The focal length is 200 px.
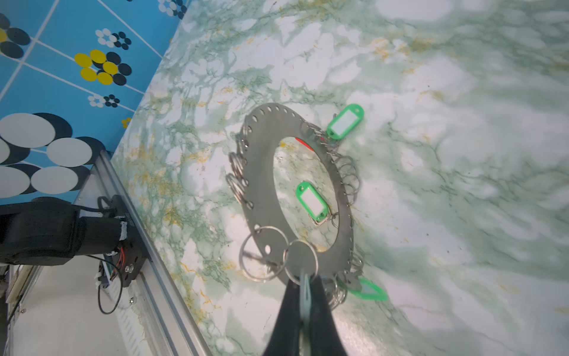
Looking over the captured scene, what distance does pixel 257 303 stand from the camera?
23.3cm

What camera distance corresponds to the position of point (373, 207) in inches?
7.80

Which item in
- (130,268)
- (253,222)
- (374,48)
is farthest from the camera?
(130,268)

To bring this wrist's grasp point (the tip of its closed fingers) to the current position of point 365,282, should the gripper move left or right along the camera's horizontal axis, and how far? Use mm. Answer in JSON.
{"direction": "right", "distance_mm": 62}

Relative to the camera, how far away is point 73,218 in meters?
0.315

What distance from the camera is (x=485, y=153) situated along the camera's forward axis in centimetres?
16.7

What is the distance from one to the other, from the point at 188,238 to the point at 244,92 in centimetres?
23.9

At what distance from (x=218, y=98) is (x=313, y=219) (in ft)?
0.919

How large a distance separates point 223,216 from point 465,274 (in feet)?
0.909

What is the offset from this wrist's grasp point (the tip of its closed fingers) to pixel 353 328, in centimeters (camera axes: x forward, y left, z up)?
(8.8, -4.9, -8.4)

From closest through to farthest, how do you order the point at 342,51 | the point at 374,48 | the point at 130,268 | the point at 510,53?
the point at 510,53 → the point at 374,48 → the point at 342,51 → the point at 130,268

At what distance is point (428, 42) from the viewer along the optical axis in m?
0.210

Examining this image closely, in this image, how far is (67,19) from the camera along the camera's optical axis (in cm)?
43.6

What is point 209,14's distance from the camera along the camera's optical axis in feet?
1.489

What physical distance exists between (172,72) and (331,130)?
45.7 centimetres

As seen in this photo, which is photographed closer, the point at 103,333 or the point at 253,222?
the point at 253,222

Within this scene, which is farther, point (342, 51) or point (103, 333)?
point (103, 333)

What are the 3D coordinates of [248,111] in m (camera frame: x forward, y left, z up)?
(0.317, 0.082, 0.092)

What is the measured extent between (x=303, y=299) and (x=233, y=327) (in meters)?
0.226

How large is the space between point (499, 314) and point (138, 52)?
810mm

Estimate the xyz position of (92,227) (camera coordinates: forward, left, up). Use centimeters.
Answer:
(34.1, 35.8, -8.8)

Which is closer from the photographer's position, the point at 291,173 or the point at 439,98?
the point at 439,98

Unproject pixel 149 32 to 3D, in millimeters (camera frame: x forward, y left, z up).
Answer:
(537, 410, 354)

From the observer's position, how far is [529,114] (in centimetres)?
16.0

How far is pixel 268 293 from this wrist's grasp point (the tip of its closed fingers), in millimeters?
161

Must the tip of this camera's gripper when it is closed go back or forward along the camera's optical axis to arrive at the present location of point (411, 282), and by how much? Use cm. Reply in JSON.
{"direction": "forward", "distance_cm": 7.6}

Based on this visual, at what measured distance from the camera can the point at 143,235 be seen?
1.223ft
